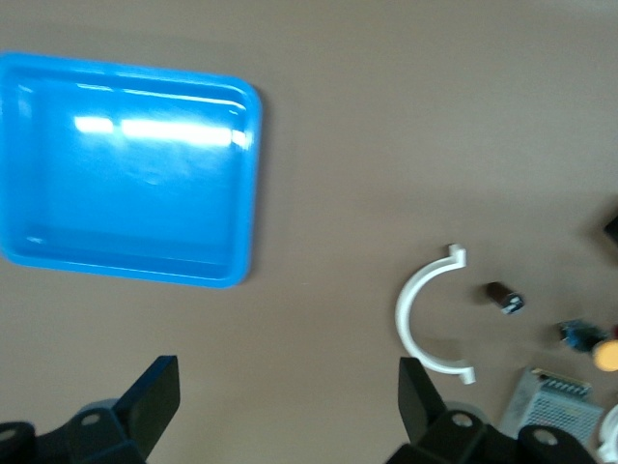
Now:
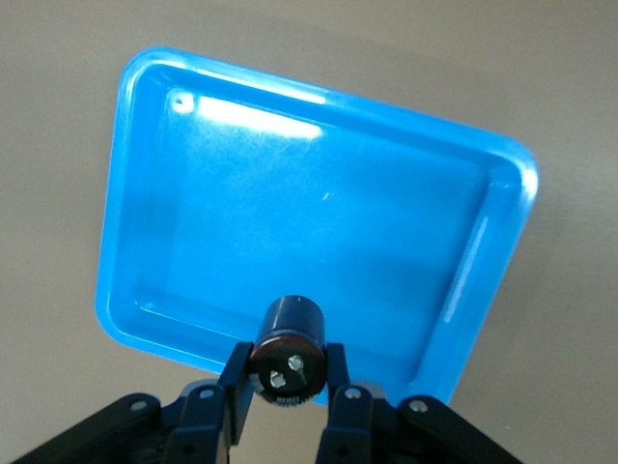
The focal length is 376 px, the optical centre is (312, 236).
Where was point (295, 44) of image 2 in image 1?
[103, 42]
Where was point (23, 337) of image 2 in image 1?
out of view
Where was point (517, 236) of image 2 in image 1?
[256, 138]
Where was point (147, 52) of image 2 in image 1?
[3, 56]
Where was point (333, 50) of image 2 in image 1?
[127, 43]
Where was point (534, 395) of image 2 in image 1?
[317, 255]
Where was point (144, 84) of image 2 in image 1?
[3, 79]
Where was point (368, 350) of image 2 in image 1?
[198, 242]
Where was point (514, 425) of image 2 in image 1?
[311, 281]
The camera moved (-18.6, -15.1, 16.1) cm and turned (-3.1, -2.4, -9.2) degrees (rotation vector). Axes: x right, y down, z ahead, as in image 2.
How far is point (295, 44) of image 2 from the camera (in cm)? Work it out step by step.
In image 1: (103, 42)
Lens distortion: small
Corrected for the turn = (103, 42) rotated by (3.1, 2.4, 9.2) degrees = (152, -11)
Shift in x = 152 - 295 = -143 px
Pixels from centre = 152 - 312 = -160 px
Depth = (focal length * move right - pixels from centre * move ahead) / shift = (376 * (-18.6) - (-160) * 16.1) / (-143) = (-6993.6 - (-2576)) / (-143) = -4417.6 / (-143) = 30.9 cm
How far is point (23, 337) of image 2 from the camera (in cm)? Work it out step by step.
In image 1: out of view, so can't triangulate
Depth by eye ≈ 39.3 cm
